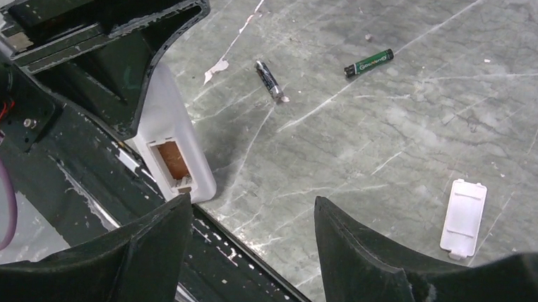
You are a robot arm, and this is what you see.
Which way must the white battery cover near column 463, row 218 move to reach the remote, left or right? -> left
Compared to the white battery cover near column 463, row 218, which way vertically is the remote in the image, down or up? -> up
